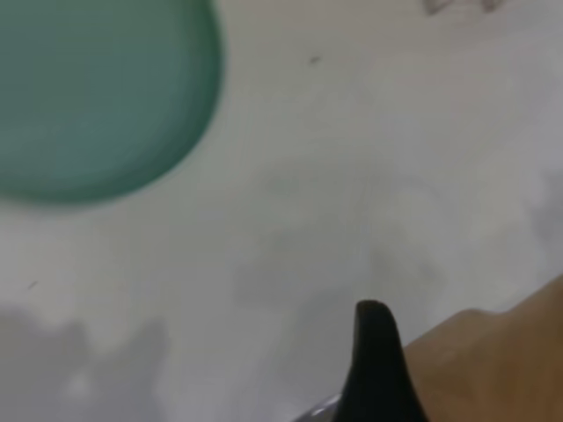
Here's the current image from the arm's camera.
the point at column 325, row 301 camera depth	0.40 m.
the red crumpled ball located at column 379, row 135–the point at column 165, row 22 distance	Not in the image.
green plate pixel	column 96, row 88
more remote of the point at column 350, row 85 and the point at column 62, row 244	The point at column 350, row 85.
